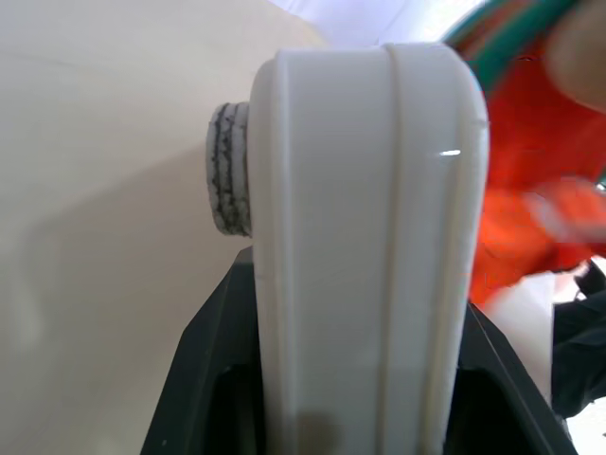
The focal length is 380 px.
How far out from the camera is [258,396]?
2.38 inches

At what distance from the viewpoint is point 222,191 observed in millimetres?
62

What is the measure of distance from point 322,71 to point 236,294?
43mm

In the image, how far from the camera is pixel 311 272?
0.06 metres

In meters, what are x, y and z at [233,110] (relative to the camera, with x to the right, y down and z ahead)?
(-0.012, -0.020, 0.063)

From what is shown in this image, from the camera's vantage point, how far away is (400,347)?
58 mm

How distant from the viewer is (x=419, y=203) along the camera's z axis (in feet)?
0.19

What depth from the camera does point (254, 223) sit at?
6.0 centimetres

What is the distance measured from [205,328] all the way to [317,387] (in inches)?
0.86

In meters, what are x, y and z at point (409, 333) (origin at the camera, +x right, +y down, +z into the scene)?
(0.016, 0.016, 0.058)

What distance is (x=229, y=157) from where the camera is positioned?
6.2 cm

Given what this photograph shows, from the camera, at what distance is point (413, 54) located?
0.195 feet

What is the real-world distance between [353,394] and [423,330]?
1.5cm

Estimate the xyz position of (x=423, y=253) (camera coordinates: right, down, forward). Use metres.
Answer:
(0.018, 0.004, 0.057)

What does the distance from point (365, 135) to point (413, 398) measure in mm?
42

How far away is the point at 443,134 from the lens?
0.06 m

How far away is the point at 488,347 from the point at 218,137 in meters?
0.06
